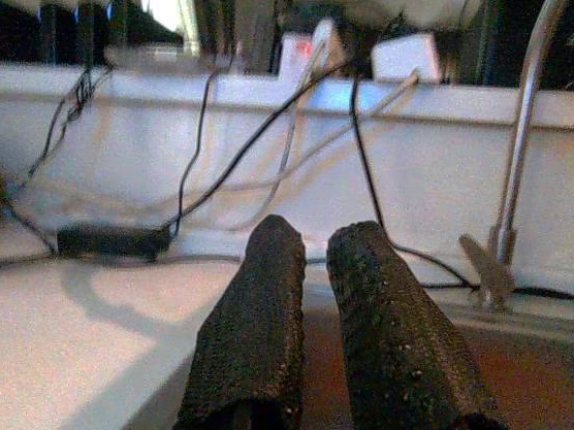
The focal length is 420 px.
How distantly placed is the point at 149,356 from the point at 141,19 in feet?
1.635

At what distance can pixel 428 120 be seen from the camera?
1.507 ft

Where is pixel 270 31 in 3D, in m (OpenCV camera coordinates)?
(-0.022, -0.248, 0.548)

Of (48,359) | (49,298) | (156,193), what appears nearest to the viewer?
(48,359)

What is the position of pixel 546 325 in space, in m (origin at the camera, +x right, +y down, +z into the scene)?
(0.263, 0.112, 0.412)

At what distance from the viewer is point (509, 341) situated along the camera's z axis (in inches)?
15.96

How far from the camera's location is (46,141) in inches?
22.52

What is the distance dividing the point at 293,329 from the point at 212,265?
18.27 inches

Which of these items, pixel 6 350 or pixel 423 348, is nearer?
pixel 423 348

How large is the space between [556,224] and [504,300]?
0.121 metres

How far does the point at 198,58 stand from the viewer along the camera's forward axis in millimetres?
473

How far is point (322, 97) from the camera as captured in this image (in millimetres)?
474

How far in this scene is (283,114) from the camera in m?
0.488

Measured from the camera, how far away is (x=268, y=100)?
0.488 metres

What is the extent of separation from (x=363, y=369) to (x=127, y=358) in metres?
0.279

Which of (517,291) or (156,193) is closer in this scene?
(517,291)

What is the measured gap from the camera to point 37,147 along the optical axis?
1.915ft

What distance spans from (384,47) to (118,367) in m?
0.398

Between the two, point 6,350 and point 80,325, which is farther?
point 80,325

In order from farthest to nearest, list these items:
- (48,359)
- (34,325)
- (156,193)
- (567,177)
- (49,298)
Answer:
(156,193)
(567,177)
(49,298)
(34,325)
(48,359)

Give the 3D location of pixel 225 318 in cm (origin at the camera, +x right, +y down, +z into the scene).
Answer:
(-1.0, 1.7, 6.8)

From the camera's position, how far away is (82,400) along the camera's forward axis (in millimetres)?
250
